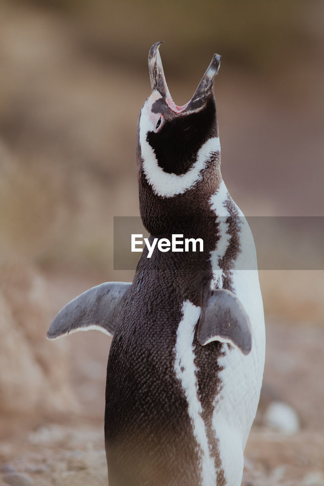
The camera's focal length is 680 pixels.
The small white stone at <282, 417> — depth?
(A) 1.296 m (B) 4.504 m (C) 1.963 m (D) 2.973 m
(A) 1.296 m
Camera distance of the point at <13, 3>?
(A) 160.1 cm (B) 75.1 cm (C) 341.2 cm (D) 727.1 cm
(A) 160.1 cm
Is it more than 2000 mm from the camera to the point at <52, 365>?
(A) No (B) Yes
(A) No
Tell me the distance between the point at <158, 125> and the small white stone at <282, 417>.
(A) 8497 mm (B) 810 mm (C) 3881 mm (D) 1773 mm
(B) 810 mm
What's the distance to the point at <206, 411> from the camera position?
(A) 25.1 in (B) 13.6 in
(A) 25.1 in
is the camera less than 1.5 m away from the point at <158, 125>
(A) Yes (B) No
(A) Yes
